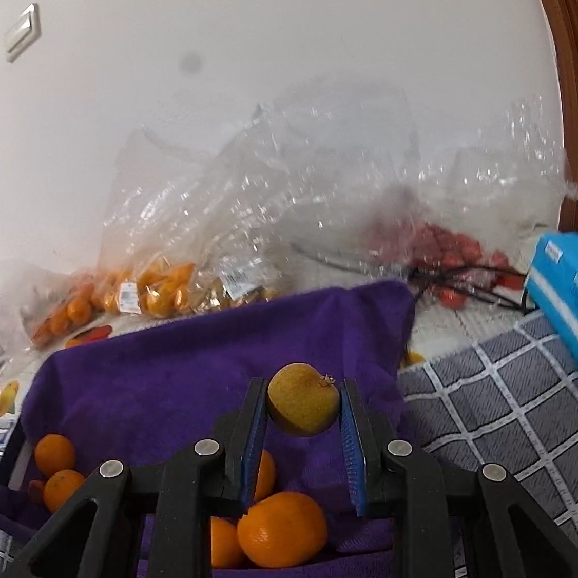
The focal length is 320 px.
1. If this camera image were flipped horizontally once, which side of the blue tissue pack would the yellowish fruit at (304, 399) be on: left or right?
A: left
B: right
B: right
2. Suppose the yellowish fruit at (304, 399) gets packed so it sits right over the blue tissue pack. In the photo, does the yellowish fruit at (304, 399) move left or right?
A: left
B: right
B: right
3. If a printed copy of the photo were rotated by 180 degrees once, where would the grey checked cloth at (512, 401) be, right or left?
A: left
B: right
A: left
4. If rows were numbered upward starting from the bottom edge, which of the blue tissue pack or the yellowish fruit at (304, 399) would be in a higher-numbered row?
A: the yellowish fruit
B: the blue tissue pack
B: the blue tissue pack
